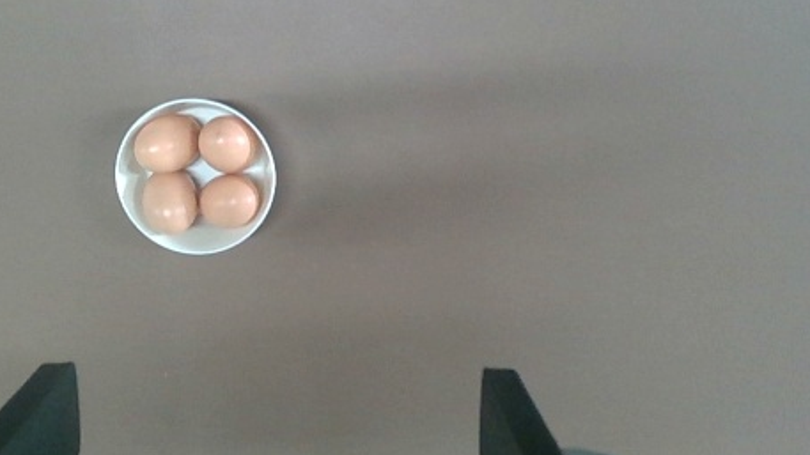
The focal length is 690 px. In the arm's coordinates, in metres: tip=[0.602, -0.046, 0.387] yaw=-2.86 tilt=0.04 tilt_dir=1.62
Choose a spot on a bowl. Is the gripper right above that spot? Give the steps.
Bowl: pixel (195, 177)
Spot straight below the gripper: (318, 131)
Error right in the image ≈ -0.096 m
Error up in the image ≈ -0.033 m
Image right, in the arm's axes = (cos(yaw), sin(yaw)) = (cos(-2.86), sin(-2.86)) = (-0.961, -0.278)
Image up, in the arm's axes = (-sin(yaw), cos(yaw)) = (0.278, -0.961)
Move = error right × image right + error up × image up = -0.096 × (-0.961, -0.278) + (-0.033) × (0.278, -0.961) = (0.083, 0.058) m
Target = tip + move = (0.602, -0.046) + (0.083, 0.058) = (0.685, 0.012) m
Length of the move = √(0.083² + 0.058²) = 0.101 m
Lined up (within 0.02 m)? 0.101 ≥ 0.02, so no
